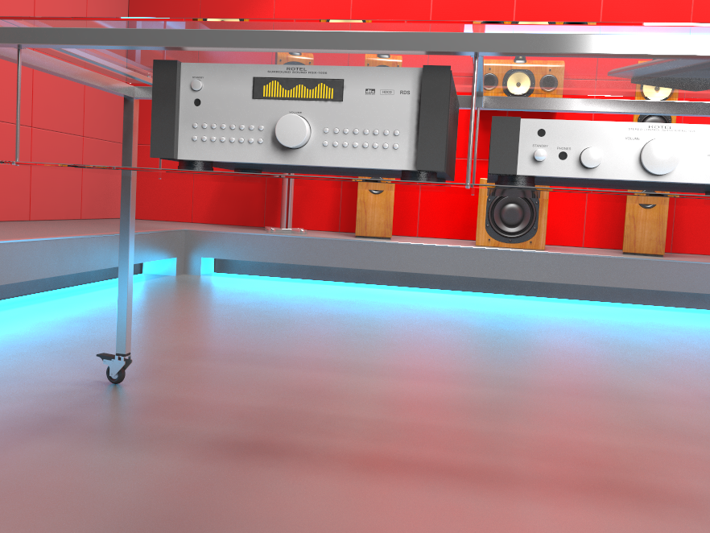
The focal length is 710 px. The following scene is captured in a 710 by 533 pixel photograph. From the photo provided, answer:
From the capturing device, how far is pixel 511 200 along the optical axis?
148 inches

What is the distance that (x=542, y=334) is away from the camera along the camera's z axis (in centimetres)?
263

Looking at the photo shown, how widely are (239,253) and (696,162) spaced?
312 centimetres

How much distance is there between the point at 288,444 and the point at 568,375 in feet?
3.24

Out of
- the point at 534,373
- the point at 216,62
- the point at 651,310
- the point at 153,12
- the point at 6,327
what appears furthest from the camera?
the point at 153,12

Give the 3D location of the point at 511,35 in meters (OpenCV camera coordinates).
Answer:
(0.20, -0.30, 0.91)

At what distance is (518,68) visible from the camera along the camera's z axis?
3.90 feet

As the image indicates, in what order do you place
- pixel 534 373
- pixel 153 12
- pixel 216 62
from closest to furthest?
1. pixel 216 62
2. pixel 534 373
3. pixel 153 12

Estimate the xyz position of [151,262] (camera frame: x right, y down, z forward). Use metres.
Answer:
(-1.10, -0.02, 3.84)

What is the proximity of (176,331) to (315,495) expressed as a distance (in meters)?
1.33

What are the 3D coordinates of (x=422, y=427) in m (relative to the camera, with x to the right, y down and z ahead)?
(0.14, 0.33, 1.46)

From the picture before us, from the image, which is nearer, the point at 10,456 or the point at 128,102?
the point at 10,456

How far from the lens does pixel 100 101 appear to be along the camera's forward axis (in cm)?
444

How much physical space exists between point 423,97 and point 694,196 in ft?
1.21

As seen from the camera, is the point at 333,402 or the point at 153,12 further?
the point at 153,12

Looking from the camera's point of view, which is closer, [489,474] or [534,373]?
[489,474]

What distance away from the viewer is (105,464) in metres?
1.17

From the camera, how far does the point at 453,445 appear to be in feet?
4.44

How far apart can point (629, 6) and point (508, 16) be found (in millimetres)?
694

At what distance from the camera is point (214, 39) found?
98 centimetres

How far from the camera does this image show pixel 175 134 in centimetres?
104

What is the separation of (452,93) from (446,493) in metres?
0.61

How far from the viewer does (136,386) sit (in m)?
1.64
